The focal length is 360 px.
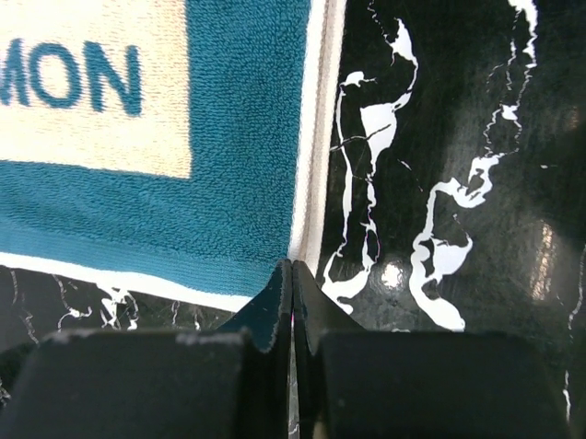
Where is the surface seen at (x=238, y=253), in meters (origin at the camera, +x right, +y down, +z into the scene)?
(-0.025, 0.016, 0.165)

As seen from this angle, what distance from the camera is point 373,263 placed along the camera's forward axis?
159 millimetres

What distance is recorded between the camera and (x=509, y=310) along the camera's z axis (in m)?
0.151

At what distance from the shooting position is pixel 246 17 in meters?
0.131

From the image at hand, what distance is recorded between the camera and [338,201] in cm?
15.3

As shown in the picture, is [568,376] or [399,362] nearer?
[399,362]

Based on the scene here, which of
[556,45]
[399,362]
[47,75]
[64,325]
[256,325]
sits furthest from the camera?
[64,325]

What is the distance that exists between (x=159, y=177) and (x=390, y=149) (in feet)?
0.323

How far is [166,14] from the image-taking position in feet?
0.446

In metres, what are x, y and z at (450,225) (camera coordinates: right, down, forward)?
(0.064, 0.003, 0.146)

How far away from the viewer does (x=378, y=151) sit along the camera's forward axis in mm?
143

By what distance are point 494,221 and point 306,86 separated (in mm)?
90

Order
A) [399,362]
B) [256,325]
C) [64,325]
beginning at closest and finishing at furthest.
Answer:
[399,362]
[256,325]
[64,325]

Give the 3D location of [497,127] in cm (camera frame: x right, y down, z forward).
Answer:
(7.5, -3.4, 13.0)

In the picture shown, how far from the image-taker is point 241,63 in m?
0.136

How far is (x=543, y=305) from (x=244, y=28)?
0.531 ft

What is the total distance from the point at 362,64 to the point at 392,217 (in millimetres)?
61

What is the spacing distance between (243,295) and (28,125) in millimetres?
123

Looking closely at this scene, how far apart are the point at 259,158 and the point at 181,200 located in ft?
0.137

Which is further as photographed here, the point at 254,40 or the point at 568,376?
the point at 568,376

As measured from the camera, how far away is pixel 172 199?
0.162m

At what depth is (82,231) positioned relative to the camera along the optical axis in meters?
0.180

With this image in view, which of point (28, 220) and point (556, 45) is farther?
point (28, 220)
